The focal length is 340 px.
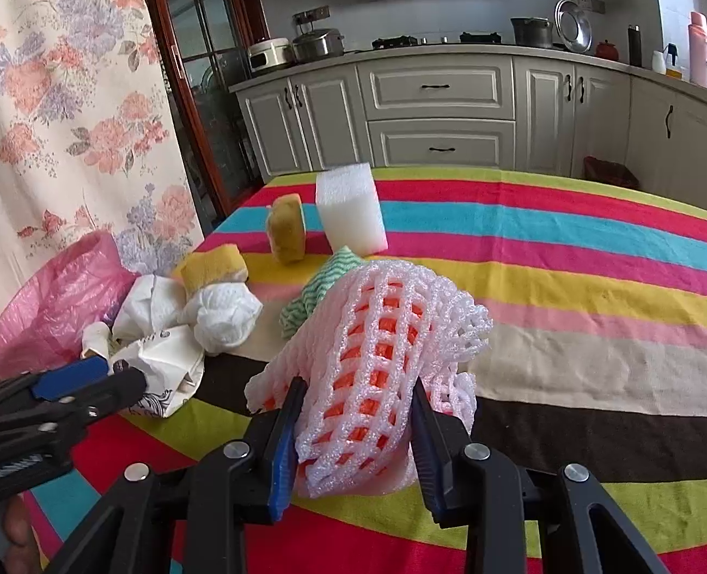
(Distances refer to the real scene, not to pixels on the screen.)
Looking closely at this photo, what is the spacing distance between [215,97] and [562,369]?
2.317 meters

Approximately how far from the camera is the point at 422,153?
5.284 ft

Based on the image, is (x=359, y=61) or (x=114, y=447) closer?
(x=114, y=447)

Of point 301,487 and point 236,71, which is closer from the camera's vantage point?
point 301,487

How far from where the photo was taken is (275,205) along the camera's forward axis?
32.3 cm

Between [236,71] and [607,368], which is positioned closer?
[607,368]

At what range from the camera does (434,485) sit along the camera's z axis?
0.221 feet

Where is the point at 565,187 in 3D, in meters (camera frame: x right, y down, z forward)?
(0.271, -0.132, 0.356)

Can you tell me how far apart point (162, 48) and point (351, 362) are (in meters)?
2.090

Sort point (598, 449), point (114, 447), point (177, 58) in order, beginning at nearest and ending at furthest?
1. point (598, 449)
2. point (114, 447)
3. point (177, 58)

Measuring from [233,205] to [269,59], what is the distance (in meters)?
0.972

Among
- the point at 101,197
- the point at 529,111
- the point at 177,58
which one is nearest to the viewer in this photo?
the point at 101,197

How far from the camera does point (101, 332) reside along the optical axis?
9.68 inches

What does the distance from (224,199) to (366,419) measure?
84.36 inches

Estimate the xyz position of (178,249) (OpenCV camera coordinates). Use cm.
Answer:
(-39.0, -8.8, 67.7)

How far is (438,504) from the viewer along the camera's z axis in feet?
0.205

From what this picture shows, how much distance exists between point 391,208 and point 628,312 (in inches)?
10.55

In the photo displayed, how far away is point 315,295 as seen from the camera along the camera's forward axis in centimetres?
24.0

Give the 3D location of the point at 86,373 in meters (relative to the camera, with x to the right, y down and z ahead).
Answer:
(-0.179, 0.055, 0.166)

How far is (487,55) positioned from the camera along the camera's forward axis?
116.0 centimetres

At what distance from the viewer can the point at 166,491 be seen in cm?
6.2

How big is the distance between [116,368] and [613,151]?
188.2 centimetres

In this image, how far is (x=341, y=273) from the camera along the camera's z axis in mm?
242
